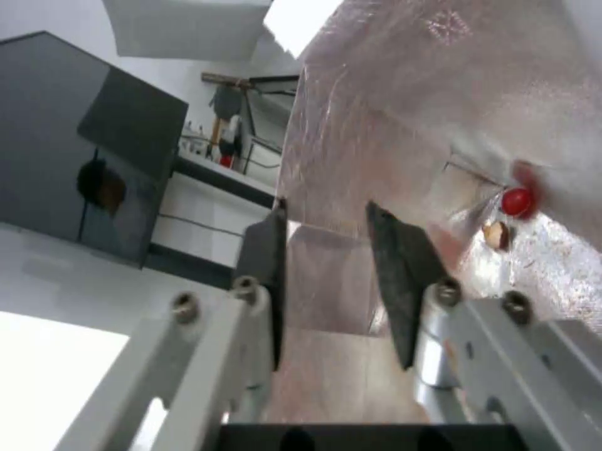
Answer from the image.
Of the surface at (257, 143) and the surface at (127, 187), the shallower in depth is the surface at (127, 187).
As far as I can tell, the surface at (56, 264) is 76.6 centimeters from the camera.
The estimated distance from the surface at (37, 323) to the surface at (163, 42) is 109.7 centimeters.
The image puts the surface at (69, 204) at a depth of 73.1 centimeters.
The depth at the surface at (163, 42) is 141.6 centimeters.
